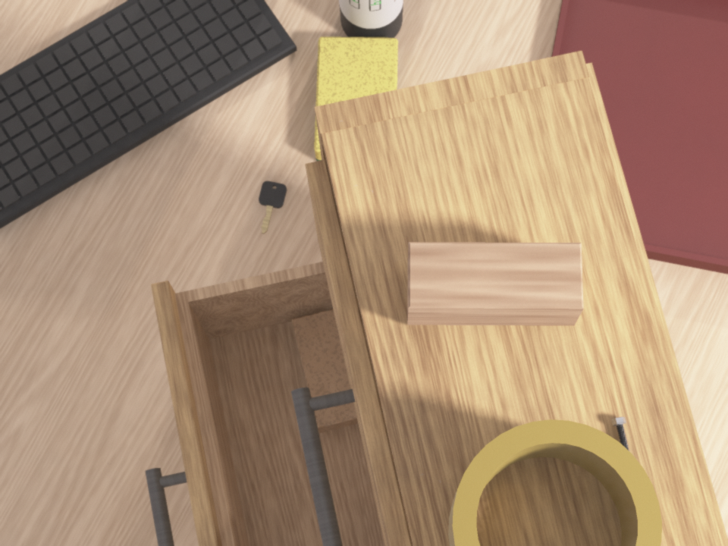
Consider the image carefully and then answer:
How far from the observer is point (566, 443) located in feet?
2.182

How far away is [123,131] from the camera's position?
4.241 ft

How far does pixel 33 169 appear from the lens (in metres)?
1.287

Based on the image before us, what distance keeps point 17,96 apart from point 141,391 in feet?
1.003

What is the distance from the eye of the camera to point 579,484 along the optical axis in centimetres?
70.7

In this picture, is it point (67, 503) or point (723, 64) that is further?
point (723, 64)

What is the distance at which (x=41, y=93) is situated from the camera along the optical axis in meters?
1.304

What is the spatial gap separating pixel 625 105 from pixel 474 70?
0.478 feet

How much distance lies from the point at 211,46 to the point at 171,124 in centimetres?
8.4

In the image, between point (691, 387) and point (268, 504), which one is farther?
point (691, 387)

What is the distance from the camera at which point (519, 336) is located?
72.9 centimetres

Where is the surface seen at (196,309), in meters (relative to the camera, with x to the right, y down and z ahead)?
(-0.118, 0.025, 0.977)

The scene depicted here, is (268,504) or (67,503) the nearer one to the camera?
(268,504)

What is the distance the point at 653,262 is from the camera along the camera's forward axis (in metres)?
1.268

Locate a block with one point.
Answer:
[494,283]

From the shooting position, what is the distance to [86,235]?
1284 millimetres

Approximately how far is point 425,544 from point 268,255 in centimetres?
60.7

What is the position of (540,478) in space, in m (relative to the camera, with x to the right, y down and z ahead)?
(0.090, 0.105, 0.709)
